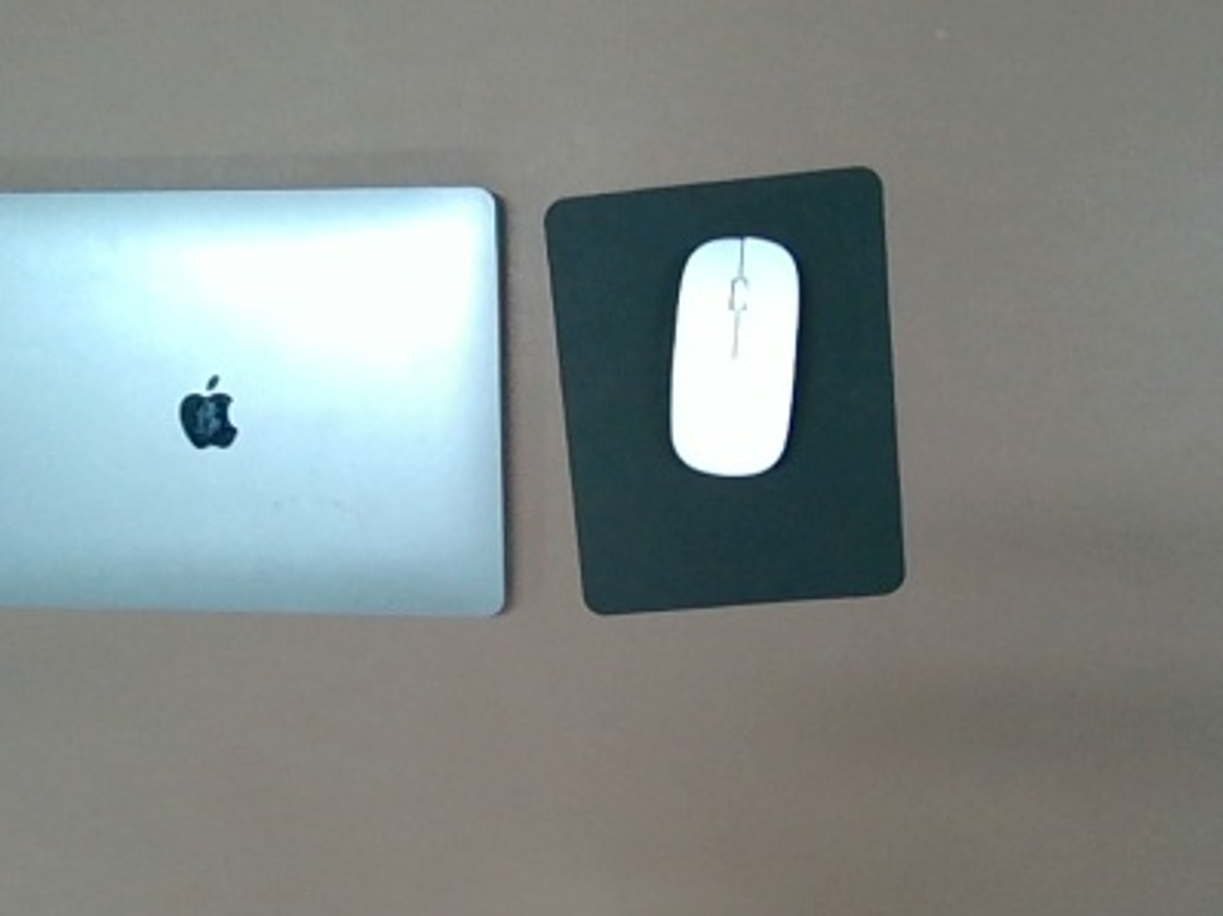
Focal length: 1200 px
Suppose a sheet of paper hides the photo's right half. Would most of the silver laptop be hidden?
no

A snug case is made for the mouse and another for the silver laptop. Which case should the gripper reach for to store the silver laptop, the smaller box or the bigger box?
the bigger box

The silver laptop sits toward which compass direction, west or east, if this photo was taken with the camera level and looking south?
east

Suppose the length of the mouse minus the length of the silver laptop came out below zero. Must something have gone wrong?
no

